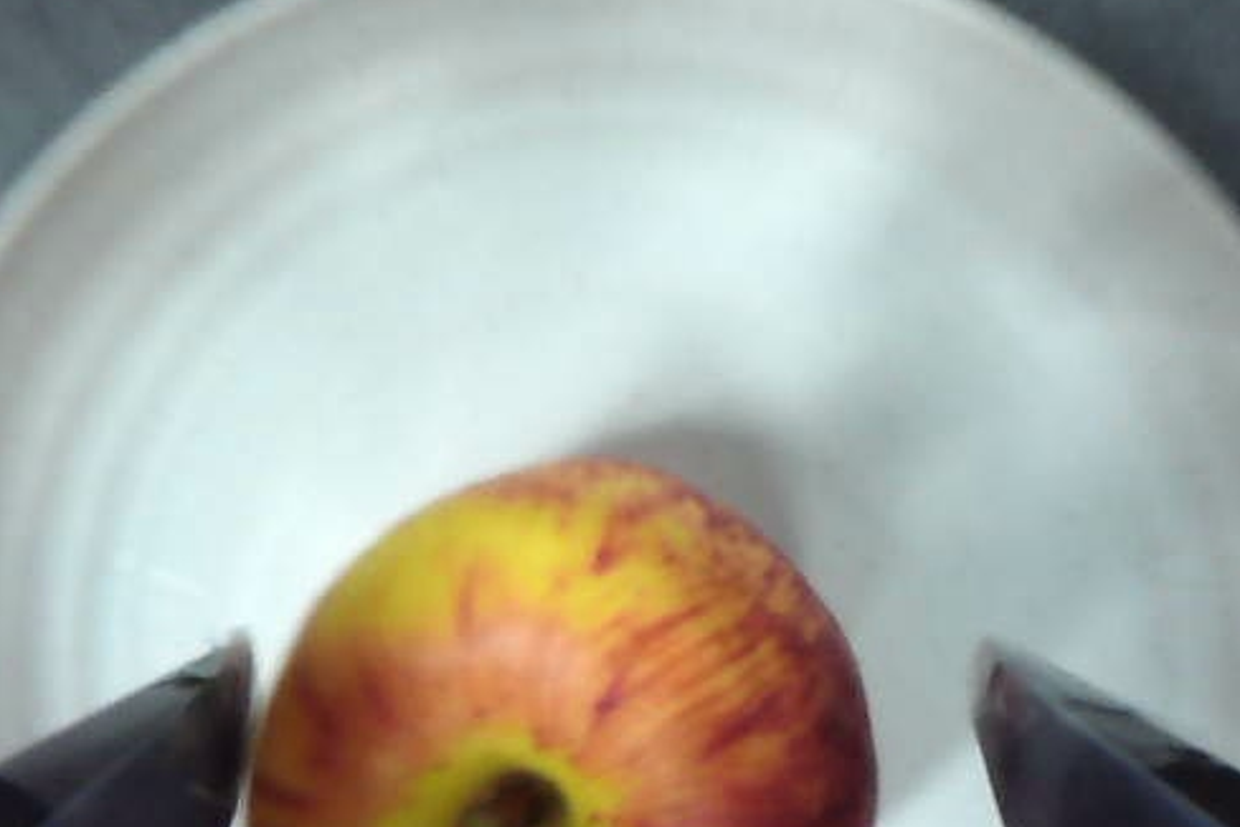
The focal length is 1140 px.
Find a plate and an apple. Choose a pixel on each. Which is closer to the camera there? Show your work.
Plate: at (721, 201), depth ~ 17.3 cm
Apple: at (564, 739), depth ~ 10.5 cm
Compare the depths: 10.5 < 17.3
Answer: apple
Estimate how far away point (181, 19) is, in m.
0.180
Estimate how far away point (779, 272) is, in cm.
17.5
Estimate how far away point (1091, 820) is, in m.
0.110
